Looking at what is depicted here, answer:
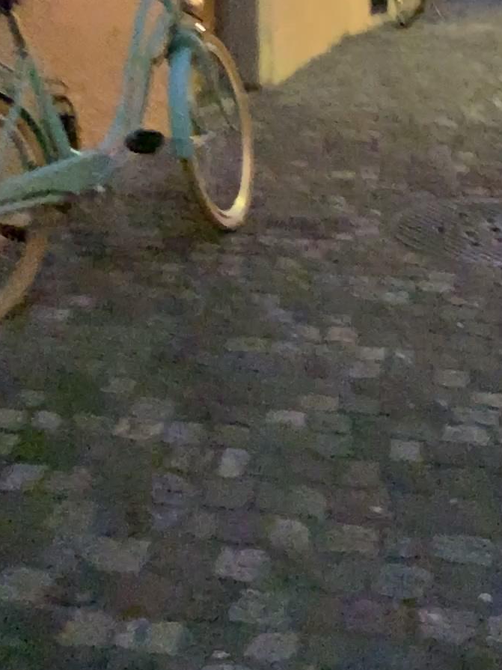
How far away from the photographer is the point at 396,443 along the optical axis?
2.45 metres

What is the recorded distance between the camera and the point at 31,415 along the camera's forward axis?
2.57m

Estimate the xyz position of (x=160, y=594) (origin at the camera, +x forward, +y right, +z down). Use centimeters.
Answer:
(202, -15, 42)

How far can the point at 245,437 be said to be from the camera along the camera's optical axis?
97.3 inches

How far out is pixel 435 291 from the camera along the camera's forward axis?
125 inches

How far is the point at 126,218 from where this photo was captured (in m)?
3.68

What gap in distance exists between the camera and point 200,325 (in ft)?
9.75

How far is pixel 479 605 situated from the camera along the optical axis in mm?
1978

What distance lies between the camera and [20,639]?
1.92 metres

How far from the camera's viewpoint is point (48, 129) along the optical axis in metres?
3.13

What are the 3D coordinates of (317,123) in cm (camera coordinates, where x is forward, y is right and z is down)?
(479, 27, -86)
